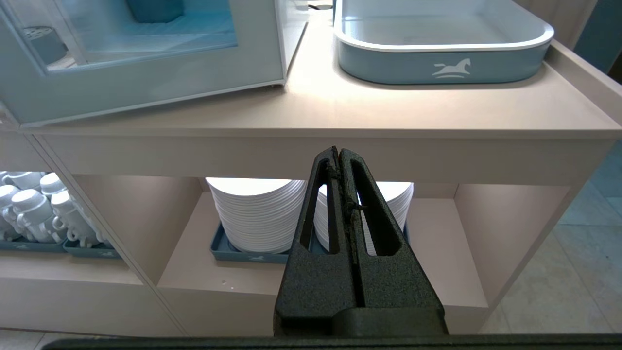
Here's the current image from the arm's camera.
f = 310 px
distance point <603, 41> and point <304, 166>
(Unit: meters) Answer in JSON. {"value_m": 1.946}
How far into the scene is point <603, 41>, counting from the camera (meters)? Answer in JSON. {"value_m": 1.573}
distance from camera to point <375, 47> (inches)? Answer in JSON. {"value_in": 18.6}
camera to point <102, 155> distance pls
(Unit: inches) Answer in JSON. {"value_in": 19.3}
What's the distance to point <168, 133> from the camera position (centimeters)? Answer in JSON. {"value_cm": 44.5}
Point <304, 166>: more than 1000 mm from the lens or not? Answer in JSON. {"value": false}
